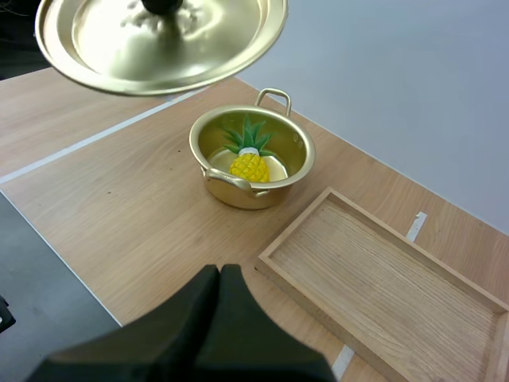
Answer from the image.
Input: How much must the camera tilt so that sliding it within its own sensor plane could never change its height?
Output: around 42°
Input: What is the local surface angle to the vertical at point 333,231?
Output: around 89°
